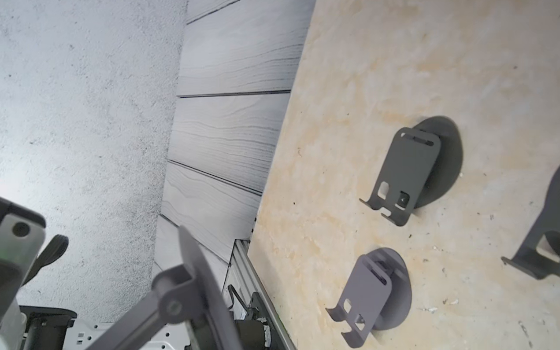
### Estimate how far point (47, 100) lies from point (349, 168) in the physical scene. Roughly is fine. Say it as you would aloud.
Fifty-six centimetres

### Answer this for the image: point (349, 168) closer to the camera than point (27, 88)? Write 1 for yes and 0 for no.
1

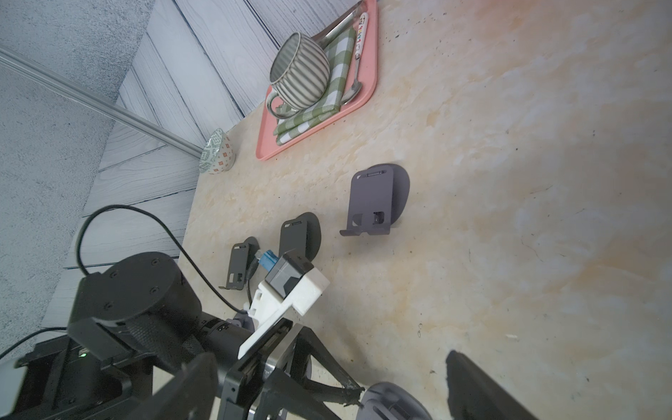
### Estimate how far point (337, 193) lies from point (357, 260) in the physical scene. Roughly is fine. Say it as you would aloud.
Ten centimetres

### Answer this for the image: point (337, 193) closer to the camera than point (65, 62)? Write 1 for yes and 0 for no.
1

